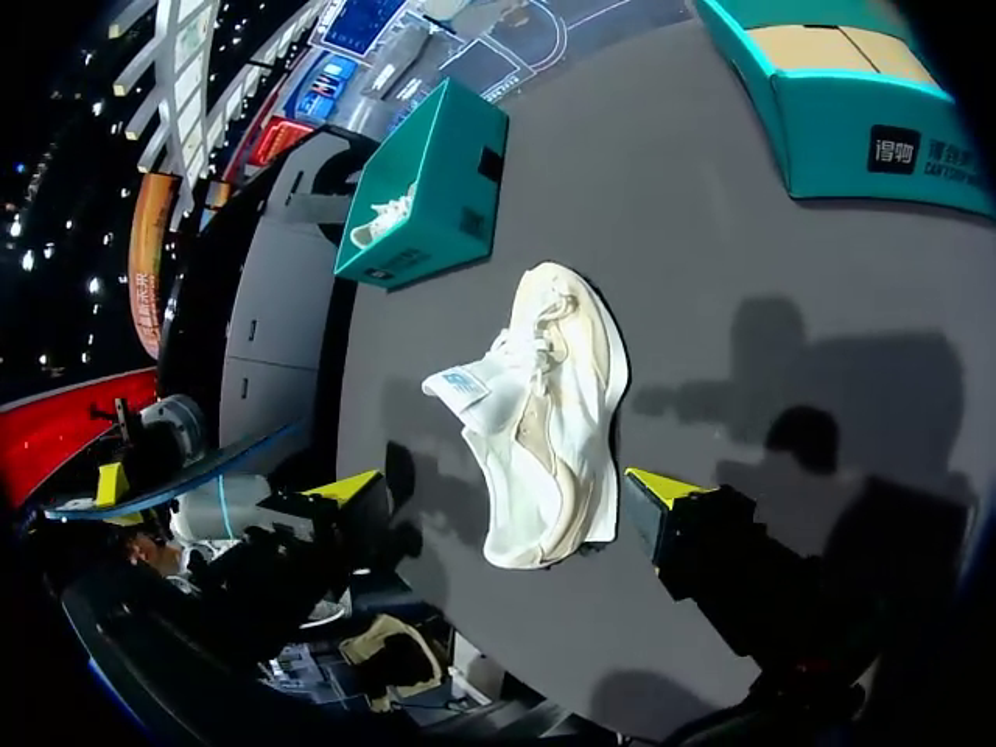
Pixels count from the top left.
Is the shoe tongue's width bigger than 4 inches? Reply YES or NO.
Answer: NO
